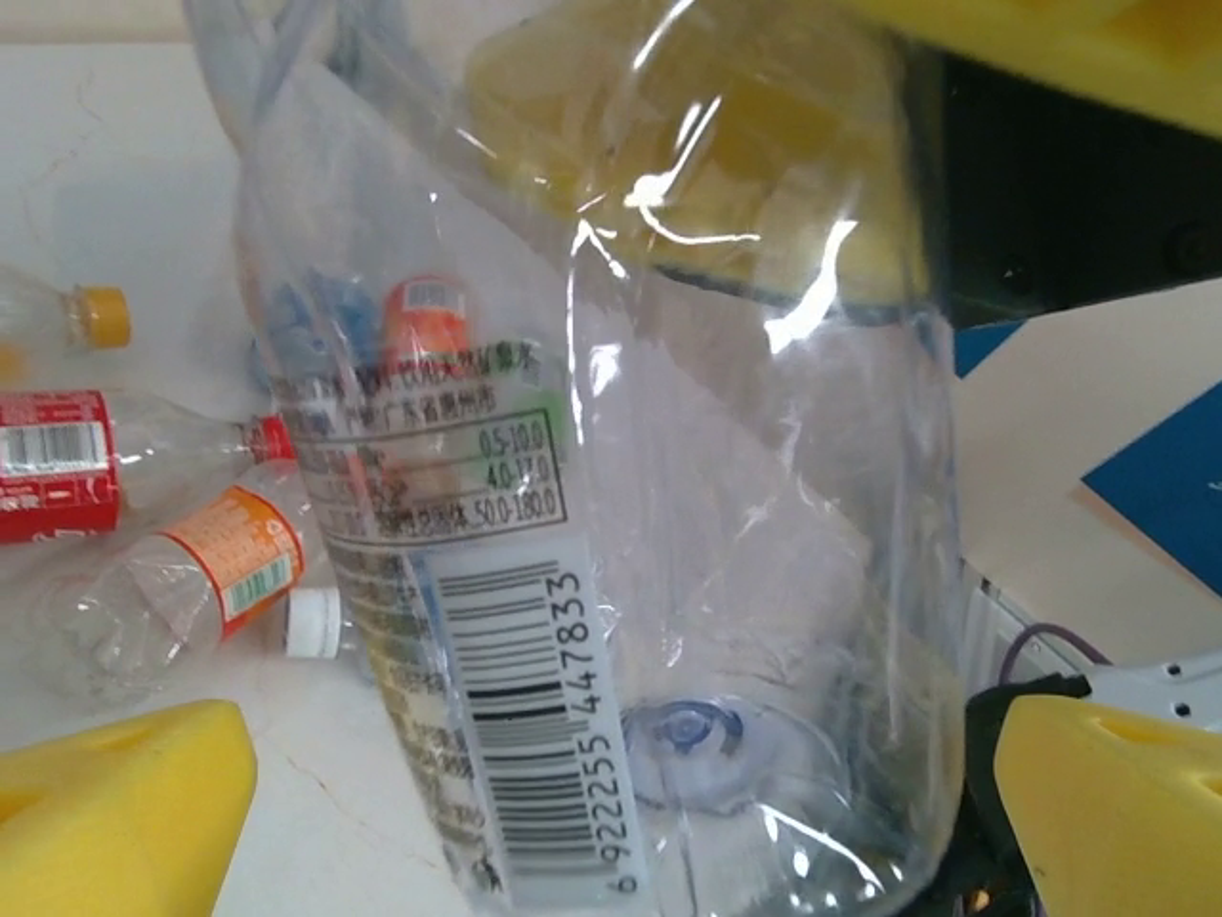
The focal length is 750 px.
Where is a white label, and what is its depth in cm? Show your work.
Position in the image: (58, 447)
Endpoints: (51, 424), (54, 472)
Span in pixels = √((54 - 51)² + (472 - 424)²) = 48 px
Real span ≈ 1.9 cm
Distance from the camera = focal length · real span / span in pixels = 750 · 1.9 / 48 = 29.7 cm
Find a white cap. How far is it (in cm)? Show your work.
Position in the image: (316, 612)
Endpoints: (314, 589), (314, 658)
Span in pixels = 658 - 589 = 69 px
Real span ≈ 2.9 cm
Distance from the camera = focal length · real span / span in pixels = 750 · 2.9 / 69 = 31.5 cm
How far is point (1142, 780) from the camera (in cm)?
6.9
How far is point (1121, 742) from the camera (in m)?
0.076
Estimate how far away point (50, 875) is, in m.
0.063
